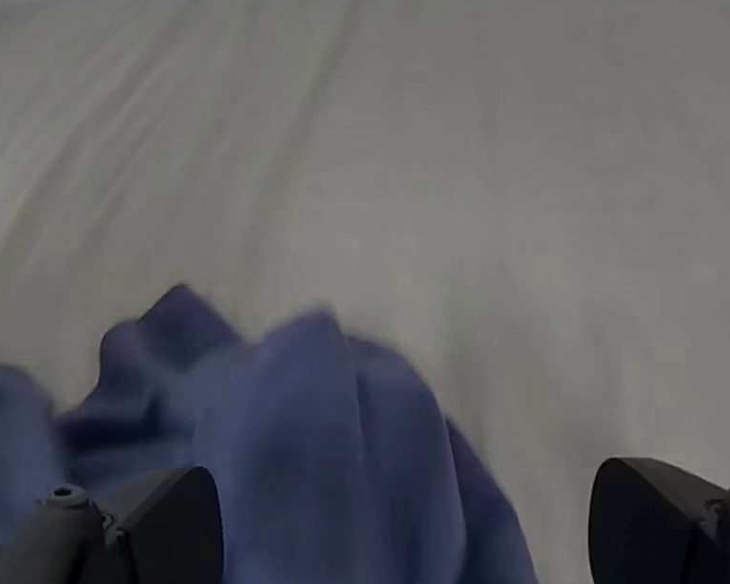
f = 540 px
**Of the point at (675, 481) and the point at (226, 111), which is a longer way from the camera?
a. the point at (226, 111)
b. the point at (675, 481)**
a.

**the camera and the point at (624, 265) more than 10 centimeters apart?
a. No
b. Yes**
b.

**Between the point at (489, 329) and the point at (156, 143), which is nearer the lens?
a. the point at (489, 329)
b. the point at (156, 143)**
a.

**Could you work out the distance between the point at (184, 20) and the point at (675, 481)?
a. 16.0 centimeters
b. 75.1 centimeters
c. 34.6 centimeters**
b.

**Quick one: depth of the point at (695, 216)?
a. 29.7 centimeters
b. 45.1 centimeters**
a.

